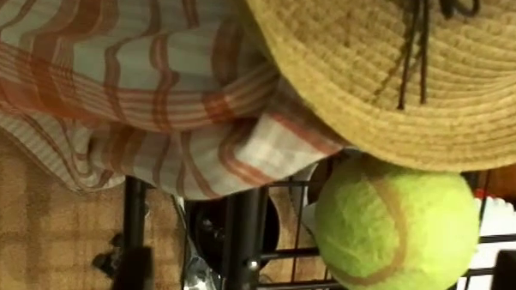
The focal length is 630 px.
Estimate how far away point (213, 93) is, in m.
0.220
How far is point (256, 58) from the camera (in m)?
0.218
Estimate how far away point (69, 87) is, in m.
0.291
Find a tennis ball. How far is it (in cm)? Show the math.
Pixel: (396, 214)
Opposite edges: (315, 217), (475, 249)
Apparent size = √((475 - 315)² + (249 - 217)²) = 163 px
Real size ≈ 6.0 cm
Distance from the camera = focal length · real size / apparent size = 630 · 6.0 / 163 = 23.2 cm
